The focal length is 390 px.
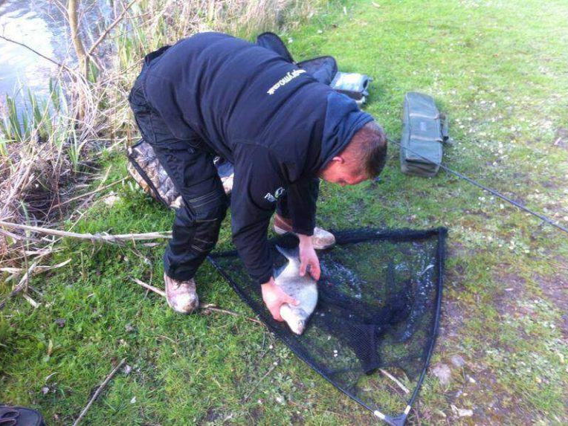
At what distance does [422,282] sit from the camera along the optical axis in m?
2.64

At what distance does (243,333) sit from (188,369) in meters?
0.38

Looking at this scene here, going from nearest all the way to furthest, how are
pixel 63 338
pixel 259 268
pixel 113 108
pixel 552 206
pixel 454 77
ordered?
pixel 259 268 → pixel 63 338 → pixel 552 206 → pixel 113 108 → pixel 454 77

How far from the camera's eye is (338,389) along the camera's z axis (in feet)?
6.96

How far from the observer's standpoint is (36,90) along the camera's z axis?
4797mm

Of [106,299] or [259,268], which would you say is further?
[106,299]

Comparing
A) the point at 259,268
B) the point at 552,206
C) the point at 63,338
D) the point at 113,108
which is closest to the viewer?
the point at 259,268

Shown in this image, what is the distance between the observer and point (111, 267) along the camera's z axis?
110 inches

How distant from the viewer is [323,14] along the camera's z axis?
6.90 metres

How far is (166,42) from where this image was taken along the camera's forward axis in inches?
194

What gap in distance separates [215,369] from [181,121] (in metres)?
1.39

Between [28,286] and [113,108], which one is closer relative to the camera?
[28,286]

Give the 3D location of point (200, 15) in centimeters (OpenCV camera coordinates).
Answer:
(-118, -279, 556)

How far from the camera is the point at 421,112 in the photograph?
13.3 feet

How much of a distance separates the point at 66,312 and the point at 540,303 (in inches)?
119

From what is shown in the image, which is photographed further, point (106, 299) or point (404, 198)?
point (404, 198)

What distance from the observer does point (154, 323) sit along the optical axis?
2.49 m

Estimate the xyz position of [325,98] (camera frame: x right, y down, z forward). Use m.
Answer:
(0.17, -0.48, 1.66)

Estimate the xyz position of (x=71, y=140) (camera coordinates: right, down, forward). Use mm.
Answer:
(-2060, -697, 3809)

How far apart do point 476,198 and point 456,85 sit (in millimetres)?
2121

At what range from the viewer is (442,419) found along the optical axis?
2.03 metres

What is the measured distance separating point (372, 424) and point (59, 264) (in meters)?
2.24

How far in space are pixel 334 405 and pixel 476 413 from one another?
0.74 metres
